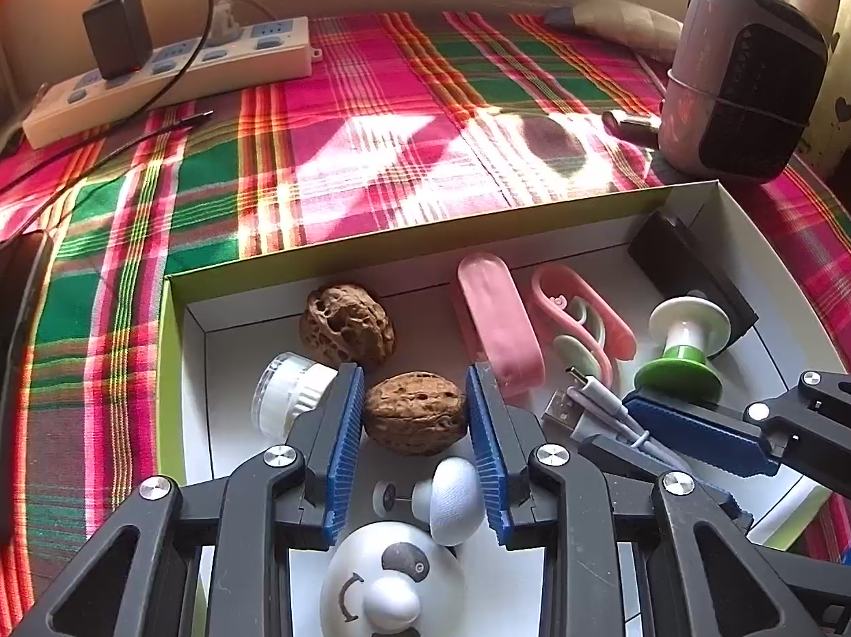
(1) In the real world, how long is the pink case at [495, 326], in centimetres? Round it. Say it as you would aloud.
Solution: five centimetres
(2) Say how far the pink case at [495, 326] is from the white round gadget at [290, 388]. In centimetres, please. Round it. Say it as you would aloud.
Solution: six centimetres
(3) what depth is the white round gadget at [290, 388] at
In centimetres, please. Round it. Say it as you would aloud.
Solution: eleven centimetres
